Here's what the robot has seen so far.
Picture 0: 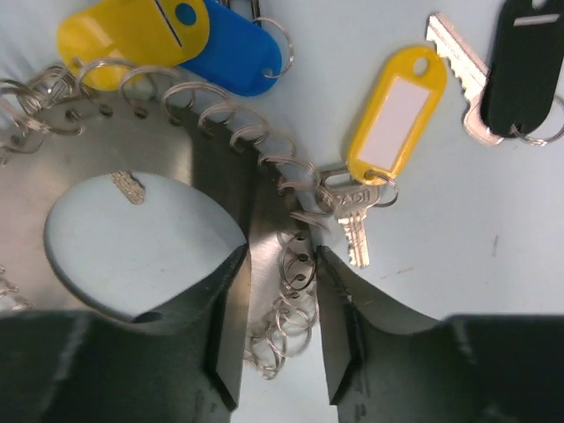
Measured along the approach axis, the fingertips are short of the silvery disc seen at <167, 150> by 16 millimeters.
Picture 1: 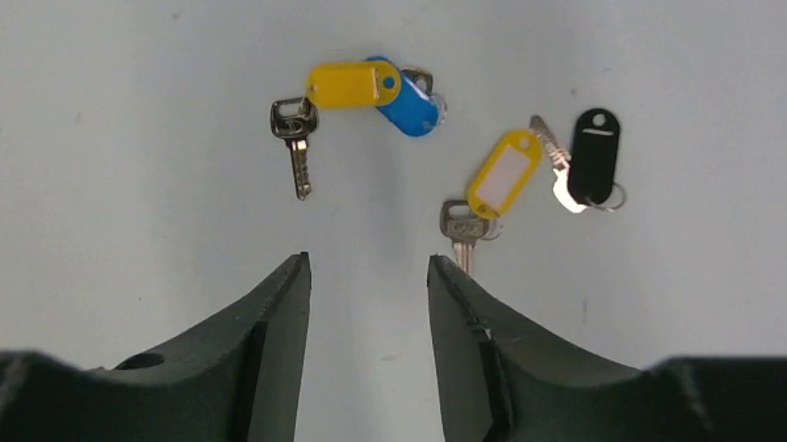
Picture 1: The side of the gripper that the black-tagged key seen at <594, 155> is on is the right.
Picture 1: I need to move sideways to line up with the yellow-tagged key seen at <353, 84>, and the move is 8 millimeters to the left.
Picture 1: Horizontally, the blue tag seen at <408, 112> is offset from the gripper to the right.
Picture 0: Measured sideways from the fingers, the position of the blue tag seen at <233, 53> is 16 millimeters to the left.
